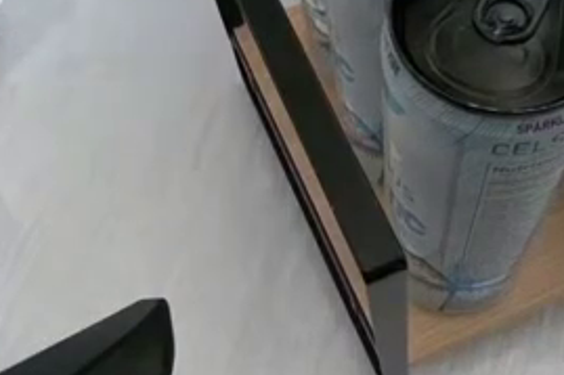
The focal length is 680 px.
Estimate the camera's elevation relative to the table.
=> 326 mm.
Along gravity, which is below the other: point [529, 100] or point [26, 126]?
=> Point [26, 126].
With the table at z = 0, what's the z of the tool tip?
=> 218 mm.
